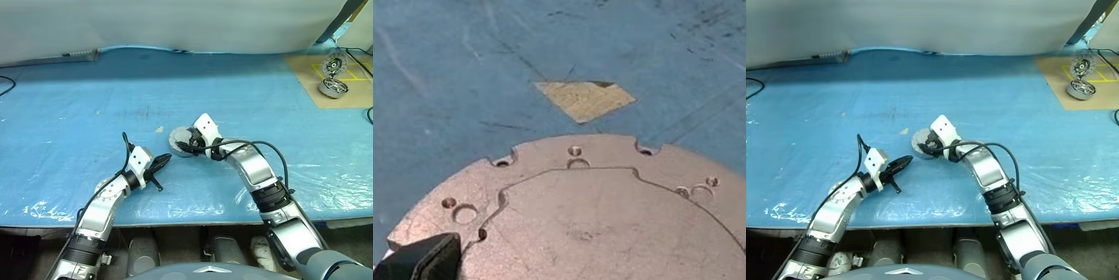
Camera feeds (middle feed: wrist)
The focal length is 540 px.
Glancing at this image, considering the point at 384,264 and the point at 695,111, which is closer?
the point at 384,264

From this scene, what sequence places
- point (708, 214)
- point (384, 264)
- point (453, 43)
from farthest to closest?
point (453, 43), point (708, 214), point (384, 264)

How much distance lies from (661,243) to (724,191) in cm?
2.7

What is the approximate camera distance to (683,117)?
196 mm

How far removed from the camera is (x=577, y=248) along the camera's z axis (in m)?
0.099

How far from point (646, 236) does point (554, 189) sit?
2.1 centimetres

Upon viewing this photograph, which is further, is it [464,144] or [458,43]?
[458,43]

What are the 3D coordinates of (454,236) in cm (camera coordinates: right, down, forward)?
(-2.0, 1.8, 10.0)

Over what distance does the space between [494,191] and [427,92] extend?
0.098m

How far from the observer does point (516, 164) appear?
0.124 m

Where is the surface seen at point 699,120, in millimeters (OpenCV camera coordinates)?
(50, -6, 195)

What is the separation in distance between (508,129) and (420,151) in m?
0.031

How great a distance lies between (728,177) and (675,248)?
31 mm

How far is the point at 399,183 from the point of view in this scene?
0.173 meters

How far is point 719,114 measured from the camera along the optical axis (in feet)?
0.645

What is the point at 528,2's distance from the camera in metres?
0.249

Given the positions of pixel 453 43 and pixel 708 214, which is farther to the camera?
pixel 453 43

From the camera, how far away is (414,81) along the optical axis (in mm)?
209

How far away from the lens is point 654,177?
0.121 m

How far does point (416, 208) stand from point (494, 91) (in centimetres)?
9.7

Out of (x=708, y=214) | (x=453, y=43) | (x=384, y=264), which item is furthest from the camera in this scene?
(x=453, y=43)

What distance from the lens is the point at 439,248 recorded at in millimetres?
93

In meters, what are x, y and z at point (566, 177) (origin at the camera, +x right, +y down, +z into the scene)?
(0.002, 0.008, 0.112)
